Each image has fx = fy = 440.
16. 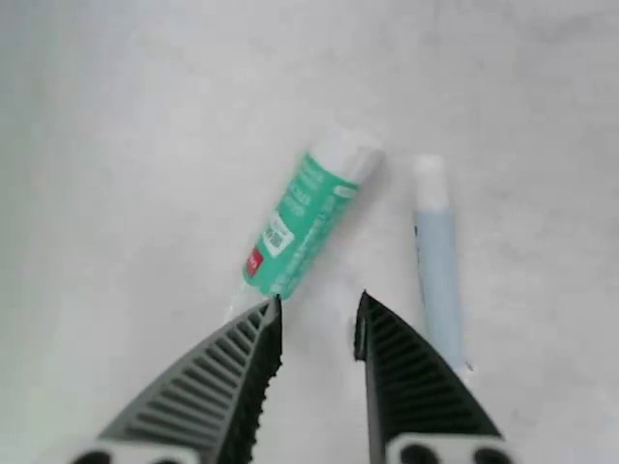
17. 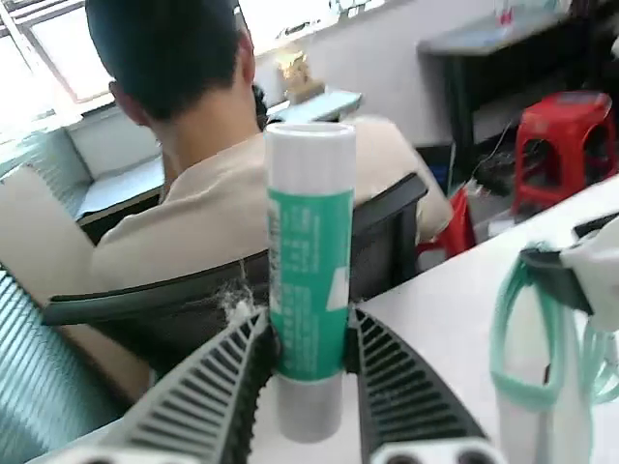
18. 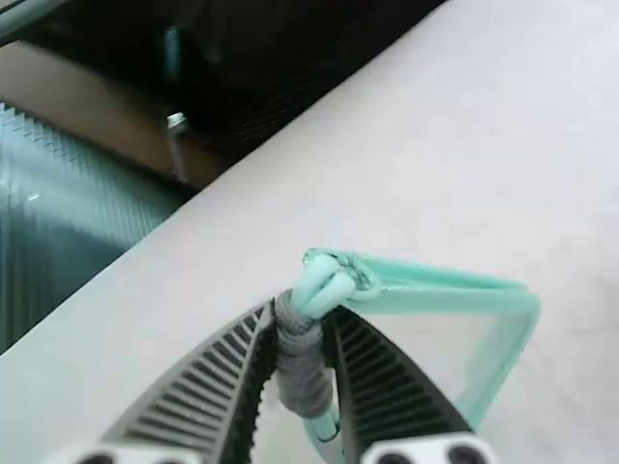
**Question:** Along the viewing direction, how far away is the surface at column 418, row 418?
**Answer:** 8.6 cm

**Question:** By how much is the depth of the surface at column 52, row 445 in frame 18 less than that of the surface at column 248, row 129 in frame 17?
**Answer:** 13.5 cm

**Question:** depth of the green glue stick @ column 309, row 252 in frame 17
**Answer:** 10.7 cm

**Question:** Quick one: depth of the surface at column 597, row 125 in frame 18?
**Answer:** 26.9 cm

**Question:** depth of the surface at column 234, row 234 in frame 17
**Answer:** 45.2 cm

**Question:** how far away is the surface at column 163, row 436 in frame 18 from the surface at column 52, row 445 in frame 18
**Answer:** 36.0 cm

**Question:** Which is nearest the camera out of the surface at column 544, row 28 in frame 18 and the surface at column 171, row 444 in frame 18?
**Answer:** the surface at column 171, row 444 in frame 18

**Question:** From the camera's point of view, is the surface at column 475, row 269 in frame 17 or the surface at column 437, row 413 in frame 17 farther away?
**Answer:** the surface at column 475, row 269 in frame 17

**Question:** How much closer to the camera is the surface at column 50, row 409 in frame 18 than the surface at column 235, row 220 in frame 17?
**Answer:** 8.0 cm

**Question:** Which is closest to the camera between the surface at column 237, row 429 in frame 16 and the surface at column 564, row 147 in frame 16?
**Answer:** the surface at column 237, row 429 in frame 16

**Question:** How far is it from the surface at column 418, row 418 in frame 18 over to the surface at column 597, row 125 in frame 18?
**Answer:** 26.2 cm

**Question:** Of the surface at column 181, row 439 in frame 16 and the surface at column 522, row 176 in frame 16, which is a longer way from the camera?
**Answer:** the surface at column 522, row 176 in frame 16

